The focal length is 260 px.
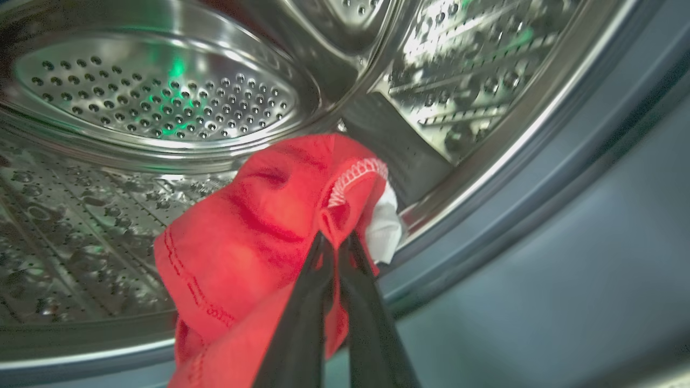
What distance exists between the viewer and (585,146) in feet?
0.374

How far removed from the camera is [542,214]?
0.396 feet

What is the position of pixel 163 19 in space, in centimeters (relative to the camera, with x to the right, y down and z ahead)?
(-19.8, -20.2, 27.0)

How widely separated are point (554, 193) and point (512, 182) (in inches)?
0.76

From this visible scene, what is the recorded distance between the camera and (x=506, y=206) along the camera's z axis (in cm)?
13.1

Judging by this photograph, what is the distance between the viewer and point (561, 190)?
0.387ft

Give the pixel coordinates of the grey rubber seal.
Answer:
(539,178)

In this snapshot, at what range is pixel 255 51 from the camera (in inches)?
12.30

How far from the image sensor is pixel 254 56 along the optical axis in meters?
0.316

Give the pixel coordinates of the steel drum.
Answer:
(156, 92)

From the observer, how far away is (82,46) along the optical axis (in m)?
0.247

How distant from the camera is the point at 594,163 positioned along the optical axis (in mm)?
112

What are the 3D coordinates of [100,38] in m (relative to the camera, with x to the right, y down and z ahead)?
(-0.255, -0.174, 0.253)

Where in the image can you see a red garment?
(254, 237)
